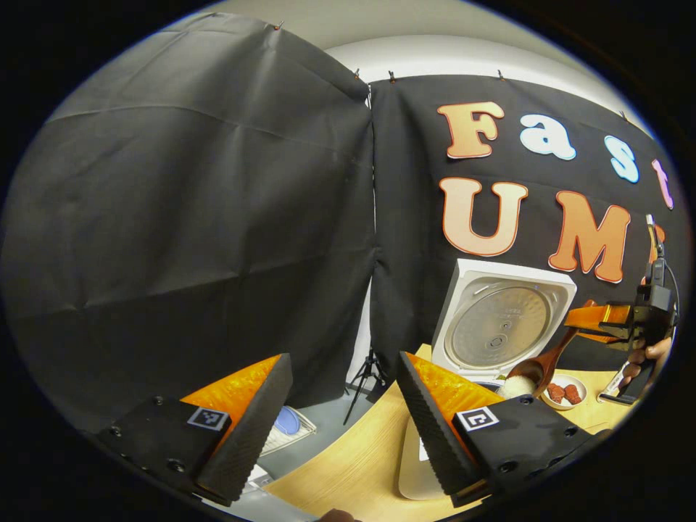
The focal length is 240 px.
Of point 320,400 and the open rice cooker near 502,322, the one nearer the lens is the open rice cooker near 502,322.
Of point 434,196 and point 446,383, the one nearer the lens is point 446,383.
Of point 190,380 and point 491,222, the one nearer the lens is point 190,380.
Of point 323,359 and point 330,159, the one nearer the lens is point 330,159.
